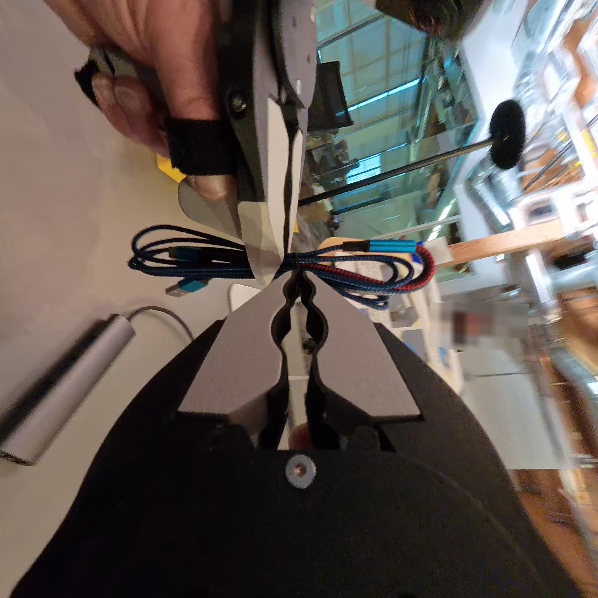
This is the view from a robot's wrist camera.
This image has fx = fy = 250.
If you measured from the camera, would the spot at (183, 337) or the spot at (290, 282) be closer?
[A] the spot at (290, 282)
[B] the spot at (183, 337)
Answer: [A] the spot at (290, 282)
what is distance of the spot at (187, 22) to the camera
[A] 2.6 inches
[B] 3.7 inches
Answer: [B] 3.7 inches
Looking at this photo, what's the depth of the spot at (361, 35)?
[A] 179.8 inches
[B] 372.3 inches
[C] 770.8 inches
[D] 1595.9 inches
Answer: [A] 179.8 inches
If I'm looking through this camera, how far away is the spot at (122, 341)?
[A] 5.0 inches
[B] 8.7 inches
[C] 2.9 inches
Answer: [B] 8.7 inches
Calculate the distance from the spot at (82, 434) to the spot at (122, 341).
[A] 9.6 inches
[B] 2.9 inches
[C] 5.2 inches
[D] 17.5 inches
Answer: [B] 2.9 inches
